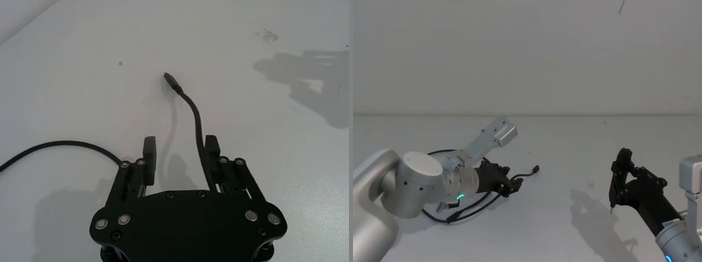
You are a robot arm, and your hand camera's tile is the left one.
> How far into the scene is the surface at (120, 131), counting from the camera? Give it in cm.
I'd estimate 20.4cm.
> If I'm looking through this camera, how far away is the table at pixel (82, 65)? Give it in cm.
About 23.9cm.
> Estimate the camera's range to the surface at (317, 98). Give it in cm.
Approximately 22.4cm.
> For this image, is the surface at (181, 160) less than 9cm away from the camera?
No
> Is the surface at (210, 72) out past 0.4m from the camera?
No
